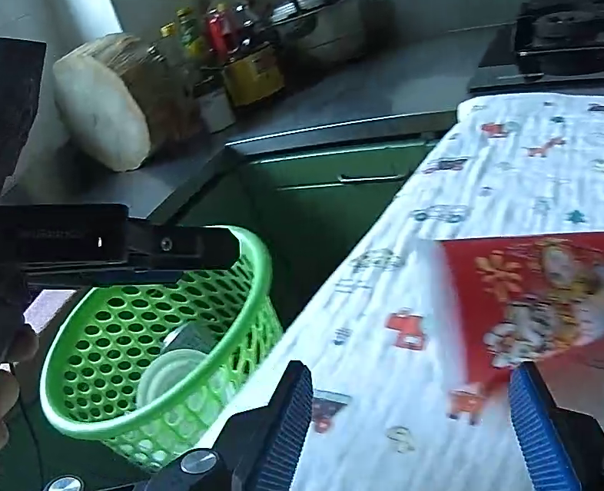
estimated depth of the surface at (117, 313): 534 mm
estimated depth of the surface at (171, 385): 408 mm
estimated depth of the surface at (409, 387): 263 mm
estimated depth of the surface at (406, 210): 418 mm
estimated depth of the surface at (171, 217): 772 mm
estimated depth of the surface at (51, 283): 177 mm
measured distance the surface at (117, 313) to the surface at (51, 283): 381 mm
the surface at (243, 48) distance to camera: 934 mm
